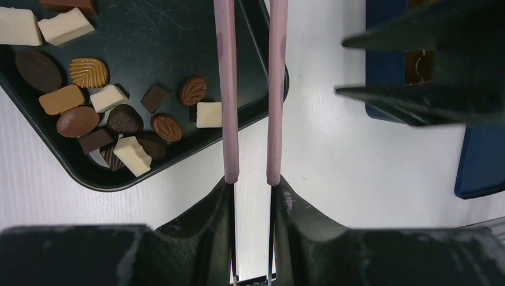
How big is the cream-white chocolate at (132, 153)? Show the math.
Real span ≈ 3.9 cm
Opposite edges: (119, 139), (148, 170)
Span in the image = √((148 - 119)² + (170 - 139)²) = 42 px
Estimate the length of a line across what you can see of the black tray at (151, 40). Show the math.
Real span ≈ 15.4 cm
Opposite edges: (94, 17), (166, 168)
Span in the image = √((166 - 94)² + (168 - 17)²) = 167 px
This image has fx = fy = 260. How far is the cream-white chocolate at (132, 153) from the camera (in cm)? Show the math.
Distance from the camera = focal length × real span / span in the image = 260 × 3.9 / 42 = 24.1 cm
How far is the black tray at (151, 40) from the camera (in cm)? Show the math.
Distance from the camera = focal length × real span / span in the image = 260 × 15.4 / 167 = 24.0 cm
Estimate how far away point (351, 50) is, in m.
0.34
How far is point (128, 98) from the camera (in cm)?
25.7
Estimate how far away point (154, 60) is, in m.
0.26
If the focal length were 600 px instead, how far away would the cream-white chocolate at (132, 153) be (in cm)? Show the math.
Distance from the camera = focal length × real span / span in the image = 600 × 3.9 / 42 = 55.7 cm
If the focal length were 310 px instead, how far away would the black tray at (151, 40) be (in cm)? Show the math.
Distance from the camera = focal length × real span / span in the image = 310 × 15.4 / 167 = 28.6 cm
